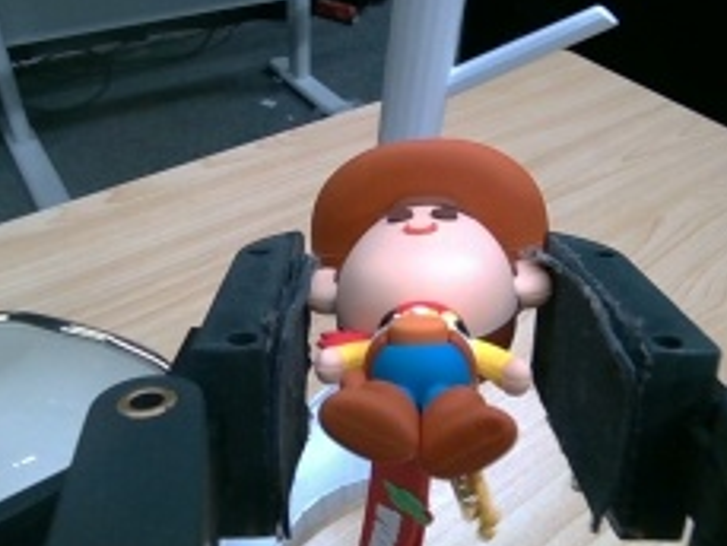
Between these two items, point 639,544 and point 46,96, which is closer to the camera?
point 639,544

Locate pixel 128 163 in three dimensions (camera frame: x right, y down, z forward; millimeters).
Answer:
(-566, -264, 1645)

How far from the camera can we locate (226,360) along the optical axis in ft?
0.242

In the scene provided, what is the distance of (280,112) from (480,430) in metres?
1.857

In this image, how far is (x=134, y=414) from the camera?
6.7 cm

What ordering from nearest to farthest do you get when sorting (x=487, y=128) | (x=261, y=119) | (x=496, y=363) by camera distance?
(x=496, y=363) < (x=487, y=128) < (x=261, y=119)

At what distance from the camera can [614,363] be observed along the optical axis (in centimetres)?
7.9

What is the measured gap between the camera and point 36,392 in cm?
26.0

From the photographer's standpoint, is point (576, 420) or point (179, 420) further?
point (576, 420)

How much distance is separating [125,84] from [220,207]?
164.9cm

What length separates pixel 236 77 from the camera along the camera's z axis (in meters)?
1.986

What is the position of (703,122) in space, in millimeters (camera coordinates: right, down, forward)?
(291, -129, 587)

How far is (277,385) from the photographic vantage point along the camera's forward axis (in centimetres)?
7.7

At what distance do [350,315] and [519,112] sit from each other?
1.721 feet

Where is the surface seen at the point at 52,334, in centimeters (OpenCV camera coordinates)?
(-11.1, 2.2, 24.6)

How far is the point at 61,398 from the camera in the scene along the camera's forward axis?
0.262m

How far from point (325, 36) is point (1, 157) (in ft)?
3.662

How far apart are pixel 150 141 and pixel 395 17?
1645mm

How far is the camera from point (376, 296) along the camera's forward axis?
92 millimetres

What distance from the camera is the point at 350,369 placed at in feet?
0.290

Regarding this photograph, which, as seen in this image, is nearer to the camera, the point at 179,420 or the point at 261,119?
the point at 179,420

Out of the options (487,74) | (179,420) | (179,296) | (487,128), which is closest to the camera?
(179,420)

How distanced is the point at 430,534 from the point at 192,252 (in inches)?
8.78
